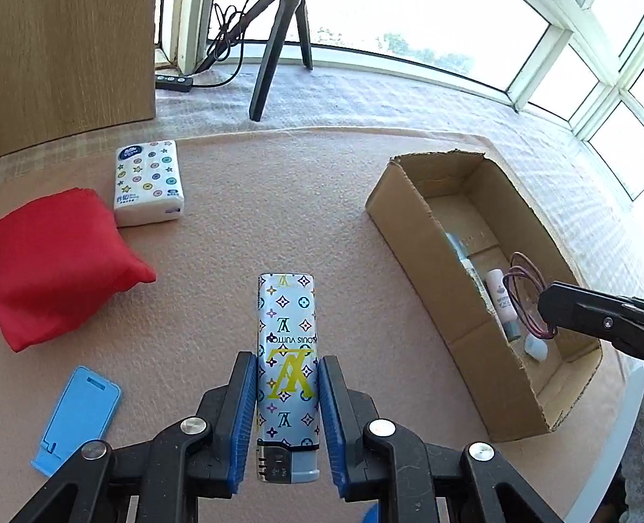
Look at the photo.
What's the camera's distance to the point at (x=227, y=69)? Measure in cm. 38.5 cm.
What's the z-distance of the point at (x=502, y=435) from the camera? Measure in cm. 21.1 cm.
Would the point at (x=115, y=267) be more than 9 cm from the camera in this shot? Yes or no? Yes.
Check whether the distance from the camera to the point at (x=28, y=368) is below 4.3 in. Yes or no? No.
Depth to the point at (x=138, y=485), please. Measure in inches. 2.1 in.
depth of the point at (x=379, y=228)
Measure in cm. 29.2 cm.
